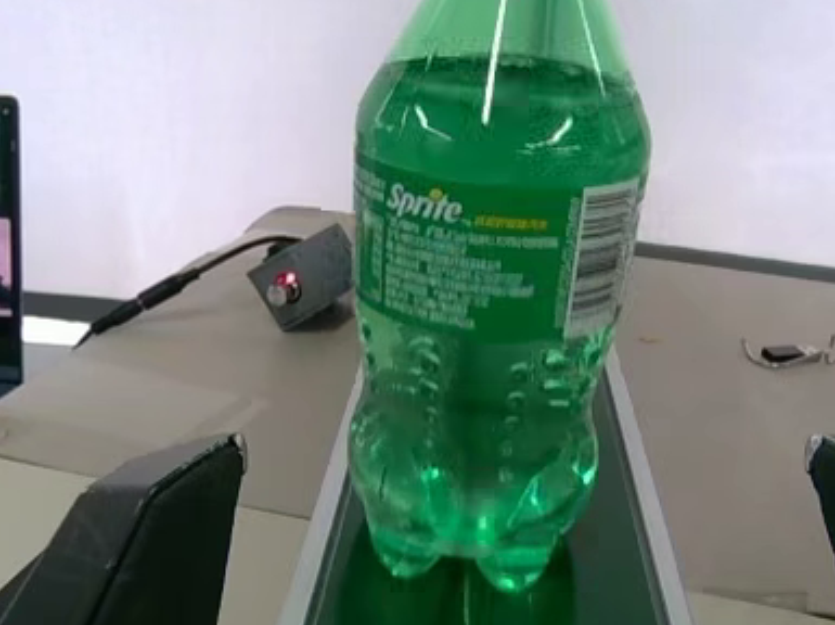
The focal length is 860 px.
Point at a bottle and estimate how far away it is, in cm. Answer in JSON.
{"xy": [506, 146], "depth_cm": 16.8}
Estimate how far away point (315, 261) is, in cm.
48.2
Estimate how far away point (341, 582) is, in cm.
21.8
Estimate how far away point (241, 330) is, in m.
0.50
